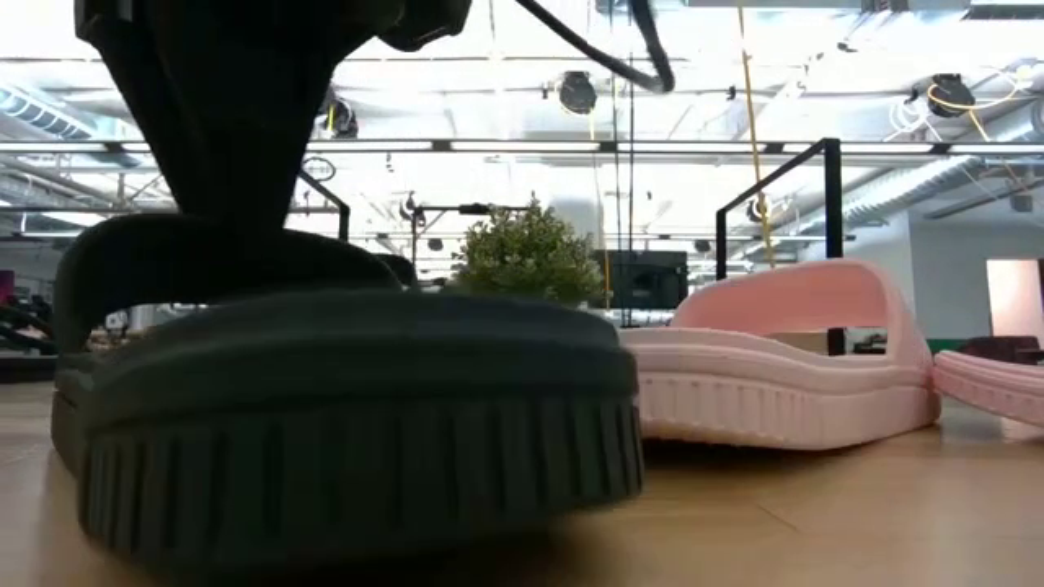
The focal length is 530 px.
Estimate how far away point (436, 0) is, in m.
0.189
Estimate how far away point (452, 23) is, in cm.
20.0
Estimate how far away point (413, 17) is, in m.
0.203
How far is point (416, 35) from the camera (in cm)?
21.4
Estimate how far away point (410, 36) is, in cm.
21.7
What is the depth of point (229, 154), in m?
0.139
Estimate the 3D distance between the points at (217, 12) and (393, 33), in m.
0.103
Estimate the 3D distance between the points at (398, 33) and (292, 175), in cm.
9.9
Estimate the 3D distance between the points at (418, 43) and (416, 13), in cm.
1.9
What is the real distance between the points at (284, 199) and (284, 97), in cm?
2.8
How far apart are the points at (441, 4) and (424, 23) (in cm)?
1.7
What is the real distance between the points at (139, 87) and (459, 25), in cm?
10.8
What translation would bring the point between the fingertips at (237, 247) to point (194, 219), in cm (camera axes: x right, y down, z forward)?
-1.7, -1.0, 0.6
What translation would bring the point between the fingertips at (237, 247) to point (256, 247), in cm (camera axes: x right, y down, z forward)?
1.4, 0.1, -1.6
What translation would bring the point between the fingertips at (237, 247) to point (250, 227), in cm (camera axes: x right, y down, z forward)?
1.4, -0.4, -1.9
